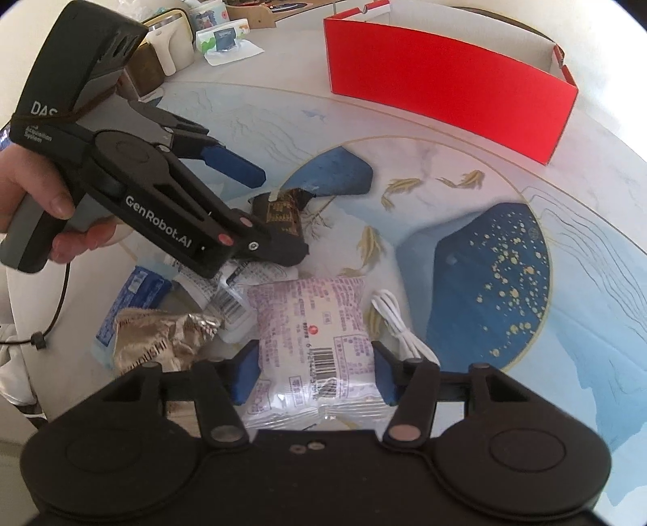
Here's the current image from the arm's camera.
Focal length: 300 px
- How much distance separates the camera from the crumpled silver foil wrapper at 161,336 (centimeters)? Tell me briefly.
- Its depth is about 16.9 centimetres.
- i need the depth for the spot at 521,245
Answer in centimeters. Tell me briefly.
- Estimated at 20.8 centimetres.
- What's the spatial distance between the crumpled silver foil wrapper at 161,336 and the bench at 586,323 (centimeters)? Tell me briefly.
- Approximately 30.5 centimetres.
